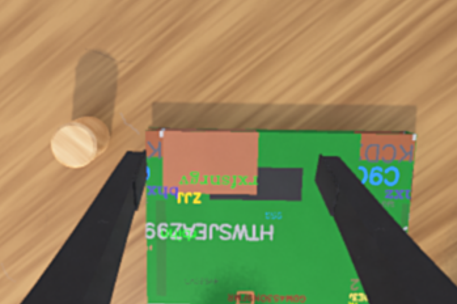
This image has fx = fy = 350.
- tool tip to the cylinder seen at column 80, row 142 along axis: 33mm
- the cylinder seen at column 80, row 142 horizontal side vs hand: left
